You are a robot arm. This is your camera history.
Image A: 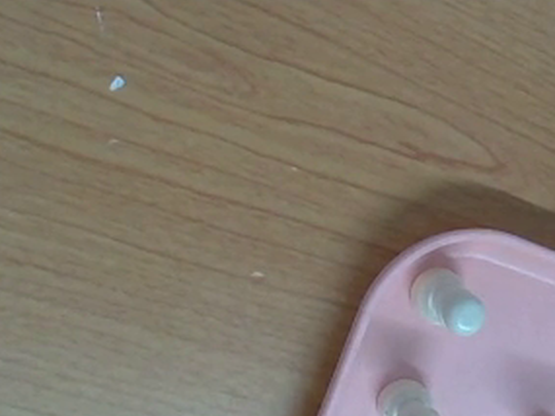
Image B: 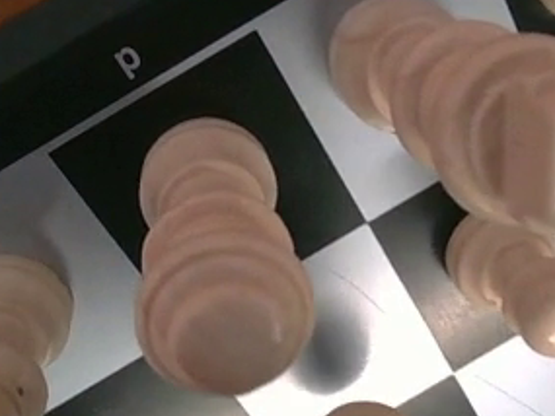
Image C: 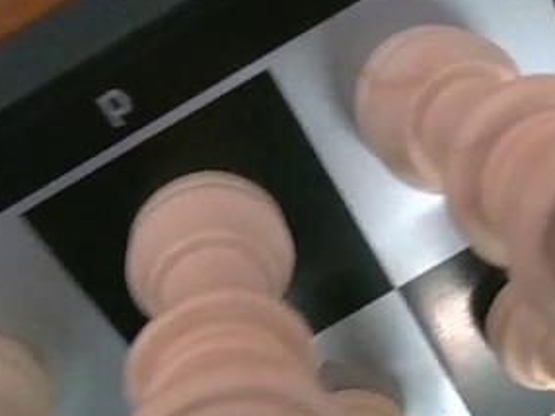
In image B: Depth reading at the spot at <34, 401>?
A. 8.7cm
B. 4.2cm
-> A
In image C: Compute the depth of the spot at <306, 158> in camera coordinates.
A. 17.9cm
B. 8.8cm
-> B
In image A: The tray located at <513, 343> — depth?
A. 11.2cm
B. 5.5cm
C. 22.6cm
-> C
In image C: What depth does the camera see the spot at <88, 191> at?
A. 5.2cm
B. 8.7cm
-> B
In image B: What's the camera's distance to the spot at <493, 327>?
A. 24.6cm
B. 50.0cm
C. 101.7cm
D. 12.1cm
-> D
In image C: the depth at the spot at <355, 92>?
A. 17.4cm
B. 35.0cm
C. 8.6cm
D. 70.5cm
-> C
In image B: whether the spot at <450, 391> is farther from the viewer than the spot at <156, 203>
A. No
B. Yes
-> B
